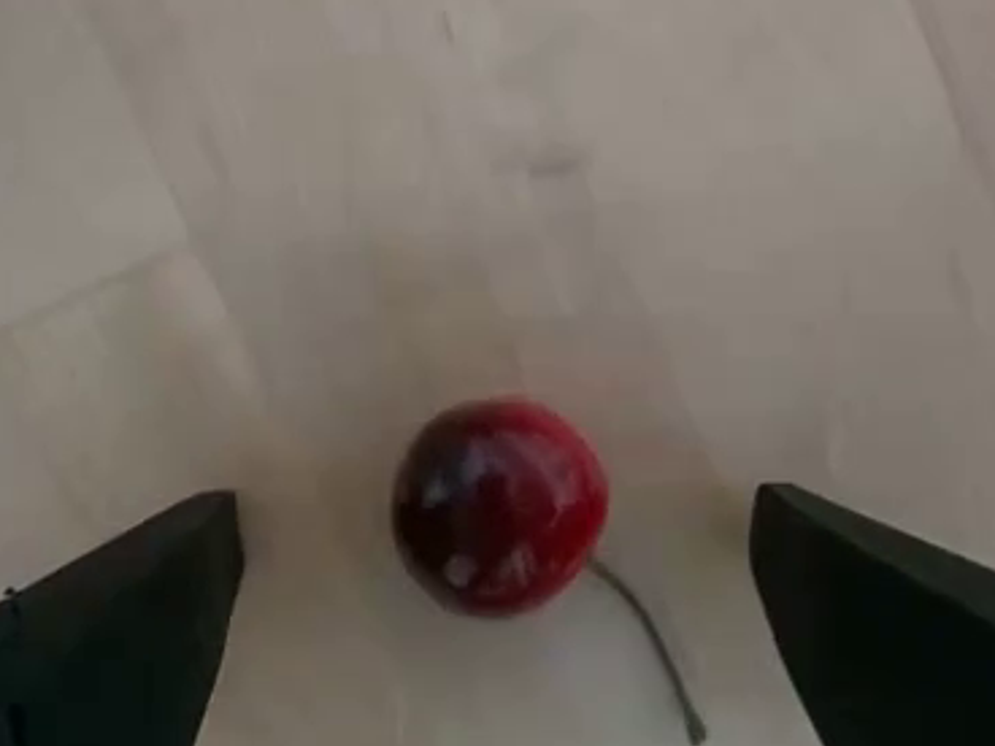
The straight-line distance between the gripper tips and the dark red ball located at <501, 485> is 2.0 centimeters.
